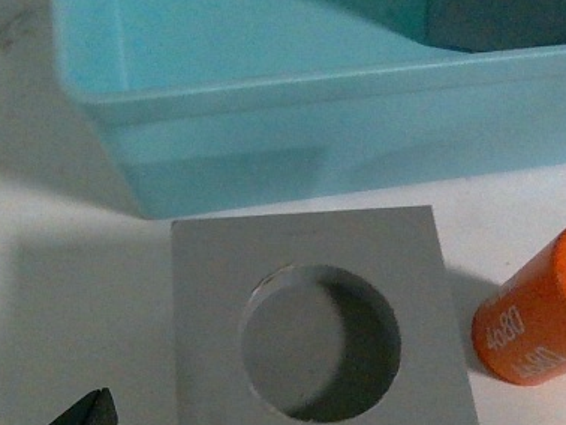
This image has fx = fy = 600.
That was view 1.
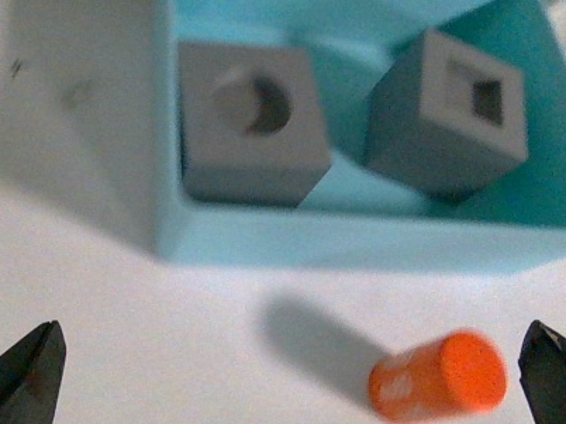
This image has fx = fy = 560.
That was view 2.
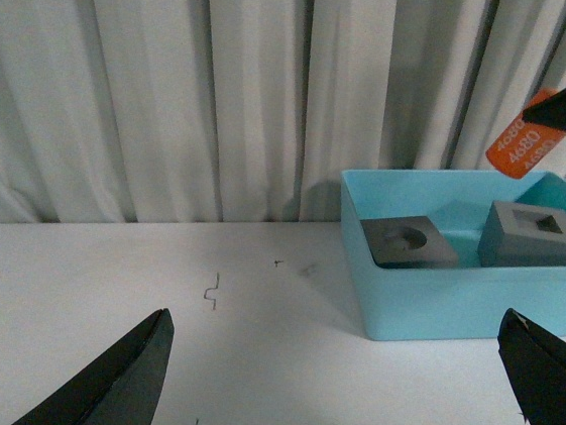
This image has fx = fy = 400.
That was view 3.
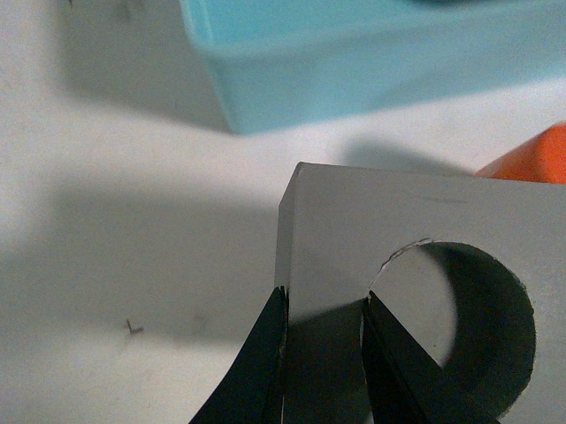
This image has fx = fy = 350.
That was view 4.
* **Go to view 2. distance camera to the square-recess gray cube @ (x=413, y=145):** 17 in
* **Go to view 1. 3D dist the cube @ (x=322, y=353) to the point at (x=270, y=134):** 3 in
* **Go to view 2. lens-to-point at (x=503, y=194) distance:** 19 in
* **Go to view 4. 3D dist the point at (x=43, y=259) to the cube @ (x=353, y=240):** 9 in
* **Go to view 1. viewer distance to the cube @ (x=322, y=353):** 8 in
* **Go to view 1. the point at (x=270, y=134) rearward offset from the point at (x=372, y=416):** 2 in
